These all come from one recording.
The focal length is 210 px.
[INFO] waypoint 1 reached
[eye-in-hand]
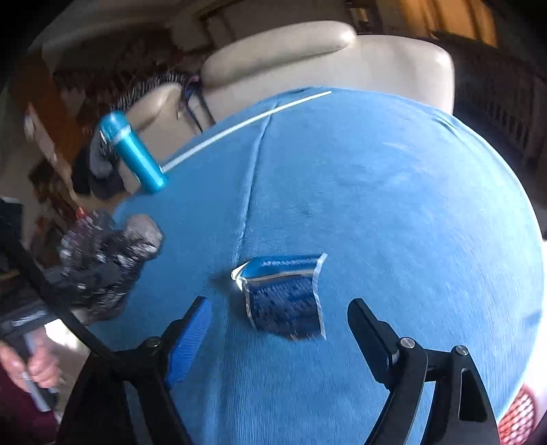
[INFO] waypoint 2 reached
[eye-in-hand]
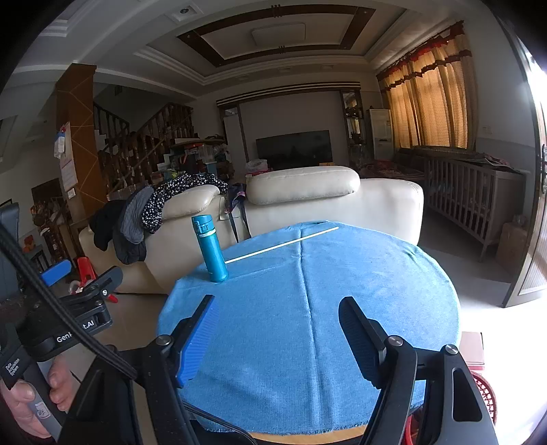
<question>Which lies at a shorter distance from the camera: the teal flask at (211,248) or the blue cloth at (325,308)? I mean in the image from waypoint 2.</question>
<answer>the blue cloth</answer>
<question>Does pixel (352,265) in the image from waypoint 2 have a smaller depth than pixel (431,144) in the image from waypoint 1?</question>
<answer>no</answer>
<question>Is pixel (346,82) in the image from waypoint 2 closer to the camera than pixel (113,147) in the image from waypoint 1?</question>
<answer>no</answer>
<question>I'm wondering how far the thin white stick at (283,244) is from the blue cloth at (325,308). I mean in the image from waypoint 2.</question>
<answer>15.6 inches</answer>
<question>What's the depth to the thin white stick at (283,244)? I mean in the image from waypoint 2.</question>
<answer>33.5 inches</answer>
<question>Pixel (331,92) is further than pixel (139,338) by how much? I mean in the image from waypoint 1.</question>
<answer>11.5 inches</answer>
